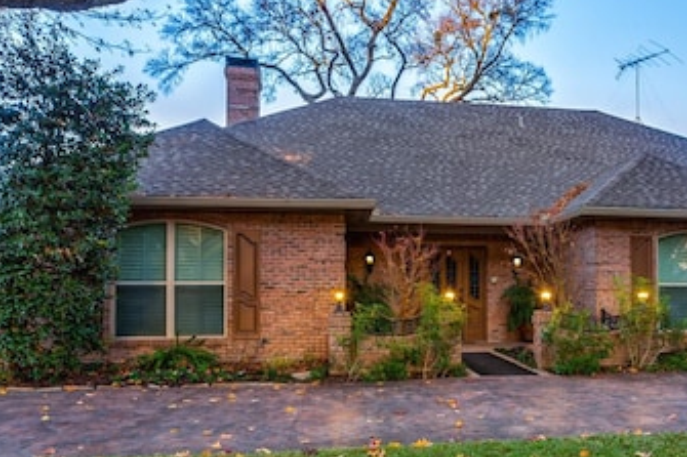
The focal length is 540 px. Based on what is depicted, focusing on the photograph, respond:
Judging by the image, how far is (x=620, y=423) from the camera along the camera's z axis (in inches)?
194

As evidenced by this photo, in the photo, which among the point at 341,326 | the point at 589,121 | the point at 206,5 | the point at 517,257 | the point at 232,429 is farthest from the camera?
the point at 206,5

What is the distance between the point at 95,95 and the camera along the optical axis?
8.76 m

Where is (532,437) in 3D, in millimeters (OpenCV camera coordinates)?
(1744, 1932, 4611)

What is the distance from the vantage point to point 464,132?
1438 centimetres

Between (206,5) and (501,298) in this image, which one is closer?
(501,298)

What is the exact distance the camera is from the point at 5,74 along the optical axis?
8592mm

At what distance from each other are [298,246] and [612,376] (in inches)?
214

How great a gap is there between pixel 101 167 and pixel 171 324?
2580 millimetres

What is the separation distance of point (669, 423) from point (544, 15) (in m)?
19.2

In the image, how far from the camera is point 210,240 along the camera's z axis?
9.47m

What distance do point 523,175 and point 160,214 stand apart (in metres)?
7.73

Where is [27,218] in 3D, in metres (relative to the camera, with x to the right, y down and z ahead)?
(-4.07, -0.07, 8.28)

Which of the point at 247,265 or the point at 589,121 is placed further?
the point at 589,121

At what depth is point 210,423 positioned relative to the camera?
5.80 m

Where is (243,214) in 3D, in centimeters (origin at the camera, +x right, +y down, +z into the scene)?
(-152, -19, 939)

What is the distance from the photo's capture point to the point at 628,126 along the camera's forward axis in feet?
49.3

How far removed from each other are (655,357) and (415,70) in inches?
628

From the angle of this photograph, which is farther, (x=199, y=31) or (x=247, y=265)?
(x=199, y=31)

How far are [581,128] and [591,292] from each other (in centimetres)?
721

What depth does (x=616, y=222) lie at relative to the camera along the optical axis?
361 inches

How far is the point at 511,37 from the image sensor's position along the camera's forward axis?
67.7 ft

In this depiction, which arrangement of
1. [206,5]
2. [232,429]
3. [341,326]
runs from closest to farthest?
1. [232,429]
2. [341,326]
3. [206,5]
